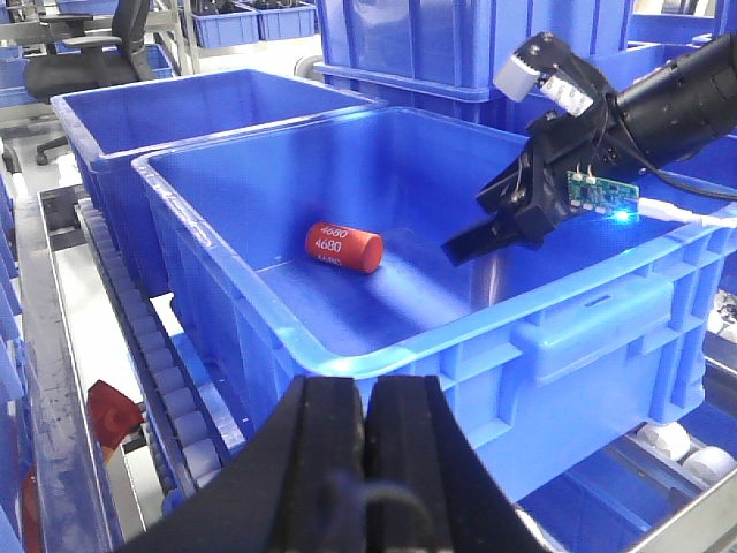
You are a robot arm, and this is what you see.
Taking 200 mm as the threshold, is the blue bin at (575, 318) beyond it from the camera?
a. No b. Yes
b.
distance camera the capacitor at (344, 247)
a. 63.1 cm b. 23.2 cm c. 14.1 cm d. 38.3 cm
a.
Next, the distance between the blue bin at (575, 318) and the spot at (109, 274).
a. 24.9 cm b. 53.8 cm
b.
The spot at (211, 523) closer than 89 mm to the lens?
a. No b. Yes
b.
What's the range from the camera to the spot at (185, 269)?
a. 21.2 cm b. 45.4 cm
b.
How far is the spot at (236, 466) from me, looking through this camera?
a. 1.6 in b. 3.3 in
b.
